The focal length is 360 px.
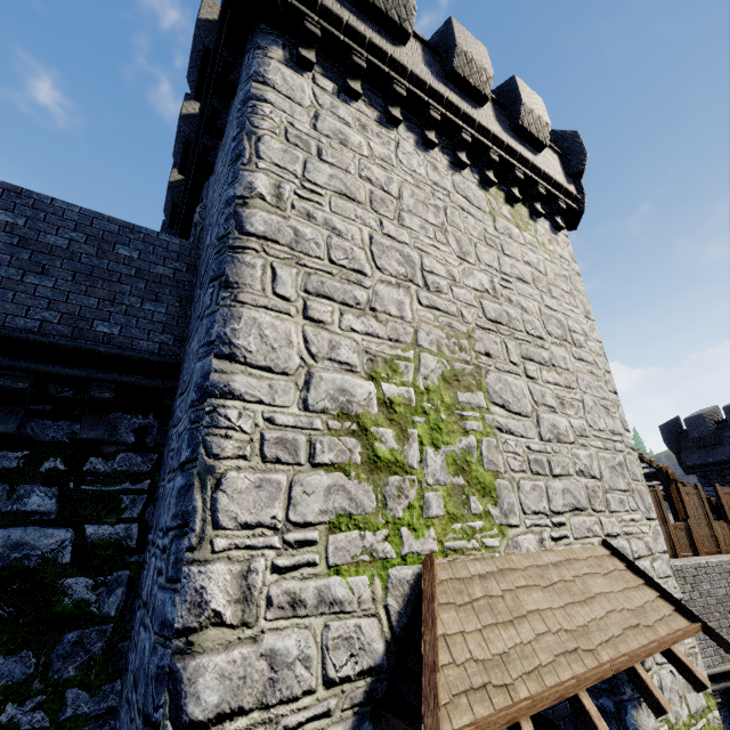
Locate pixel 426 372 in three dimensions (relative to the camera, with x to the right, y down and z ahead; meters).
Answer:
(0.95, 0.12, 5.67)

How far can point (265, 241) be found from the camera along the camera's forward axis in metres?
4.87

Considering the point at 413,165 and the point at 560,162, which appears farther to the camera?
the point at 560,162

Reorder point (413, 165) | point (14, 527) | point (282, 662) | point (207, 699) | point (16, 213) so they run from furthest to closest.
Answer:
1. point (413, 165)
2. point (16, 213)
3. point (14, 527)
4. point (282, 662)
5. point (207, 699)

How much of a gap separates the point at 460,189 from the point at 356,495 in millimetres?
7233

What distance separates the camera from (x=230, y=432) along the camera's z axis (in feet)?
12.5

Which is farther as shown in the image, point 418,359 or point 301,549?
point 418,359

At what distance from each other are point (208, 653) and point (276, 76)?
26.1 ft

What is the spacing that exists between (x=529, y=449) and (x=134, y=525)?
649cm

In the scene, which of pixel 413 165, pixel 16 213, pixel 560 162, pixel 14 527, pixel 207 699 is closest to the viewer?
pixel 207 699

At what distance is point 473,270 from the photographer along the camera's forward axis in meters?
7.46

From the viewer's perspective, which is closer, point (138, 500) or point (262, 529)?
point (262, 529)

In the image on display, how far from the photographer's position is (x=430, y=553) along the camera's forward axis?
14.9ft

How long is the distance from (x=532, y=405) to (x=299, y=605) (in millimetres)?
5314

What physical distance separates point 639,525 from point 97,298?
1096cm

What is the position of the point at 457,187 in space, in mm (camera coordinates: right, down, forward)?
(2121, -4047, 8328)

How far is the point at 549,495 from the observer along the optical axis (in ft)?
20.5

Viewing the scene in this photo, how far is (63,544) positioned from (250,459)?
349 cm

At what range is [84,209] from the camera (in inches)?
243

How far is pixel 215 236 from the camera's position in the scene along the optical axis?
5242mm

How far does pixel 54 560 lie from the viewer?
4891 millimetres

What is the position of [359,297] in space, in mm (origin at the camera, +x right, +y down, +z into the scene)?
(-77, -1015, 5461)

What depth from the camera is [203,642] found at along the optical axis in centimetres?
310
